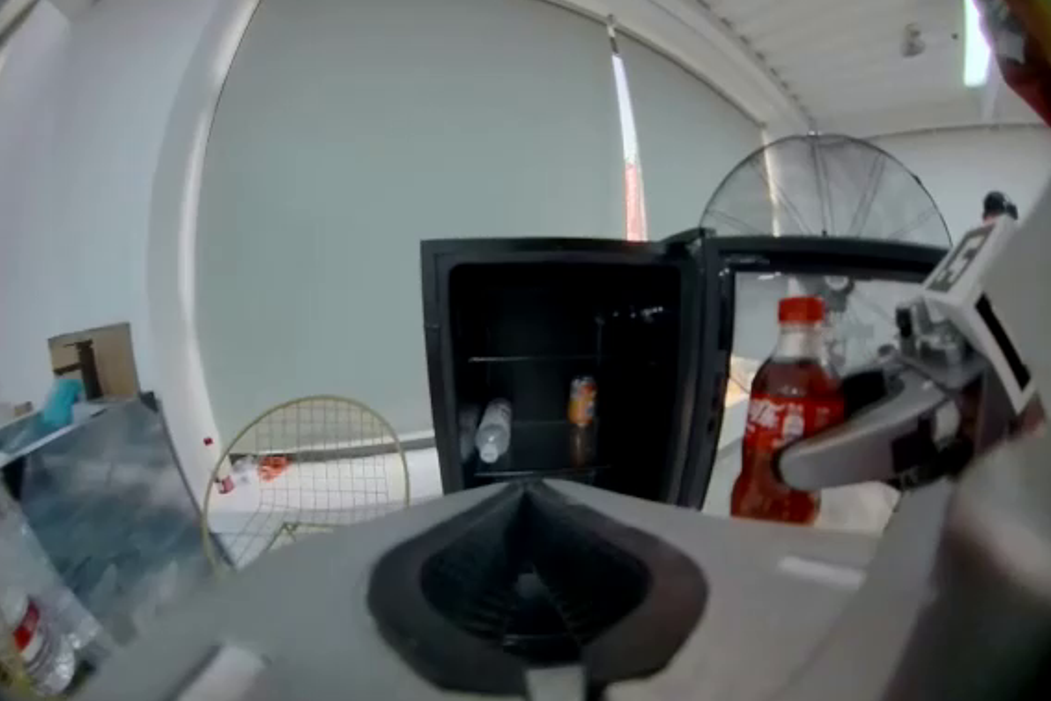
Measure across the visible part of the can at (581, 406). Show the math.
True size: about 12.2 cm
Edge pixels: (580, 426), (584, 376)
Apparent size = sqrt((584 - 580)^2 + (426 - 376)^2) = 50 px
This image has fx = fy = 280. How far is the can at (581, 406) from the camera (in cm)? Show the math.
Distance = focal length * true size / apparent size = 280 * 12.2 / 50 = 68.3 cm
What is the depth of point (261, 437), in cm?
81.2
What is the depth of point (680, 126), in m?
1.213
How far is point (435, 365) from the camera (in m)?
0.353
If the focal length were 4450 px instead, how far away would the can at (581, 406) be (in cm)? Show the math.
Distance = focal length * true size / apparent size = 4450 * 12.2 / 50 = 1085.8 cm
